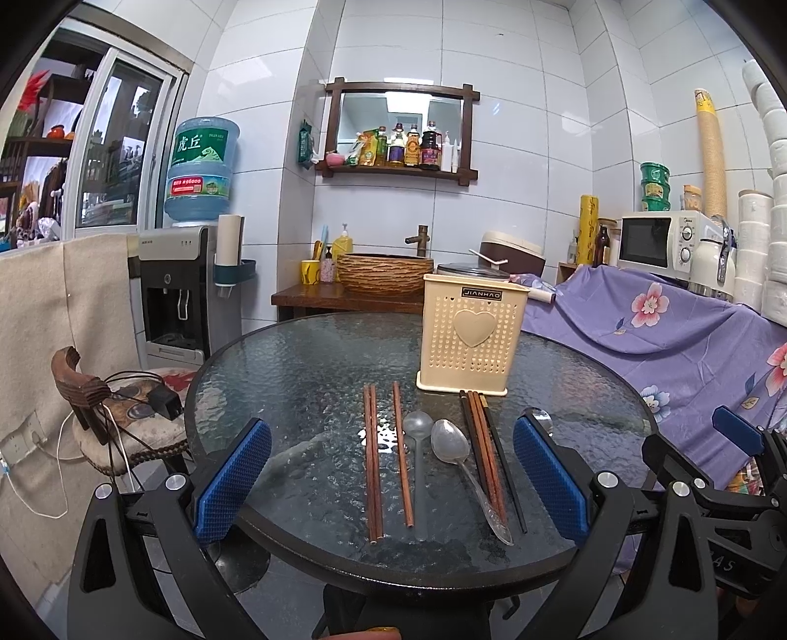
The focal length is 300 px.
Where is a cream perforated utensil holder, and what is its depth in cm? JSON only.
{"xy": [471, 337], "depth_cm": 39.3}
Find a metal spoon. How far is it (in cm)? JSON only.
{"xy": [449, 441], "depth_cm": 28.2}
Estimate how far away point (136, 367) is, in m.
0.84
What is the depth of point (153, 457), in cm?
35.7
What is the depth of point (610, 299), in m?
0.92
